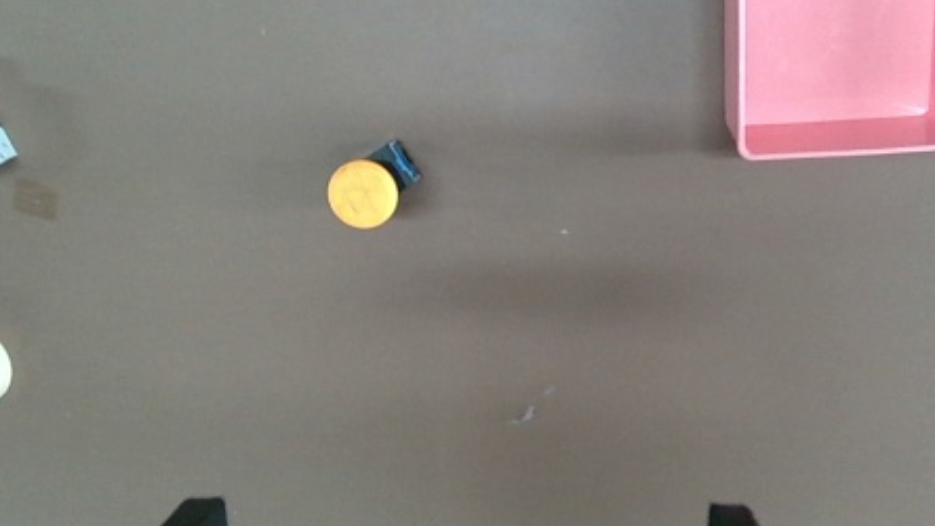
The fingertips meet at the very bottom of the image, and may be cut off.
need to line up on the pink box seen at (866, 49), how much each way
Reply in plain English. The lateral and vertical move bringing the gripper in line with the pink box seen at (866, 49) is 22.4 cm to the right and 13.1 cm up.
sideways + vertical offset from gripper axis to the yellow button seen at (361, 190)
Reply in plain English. In the plane normal to the approach direction, the tool must move to align with the yellow button seen at (361, 190) by 8.0 cm to the left and 4.7 cm up.
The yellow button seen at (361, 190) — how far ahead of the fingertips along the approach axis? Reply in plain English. The forward offset of the yellow button seen at (361, 190) from the gripper's fingertips along the gripper's axis is 29.8 cm.
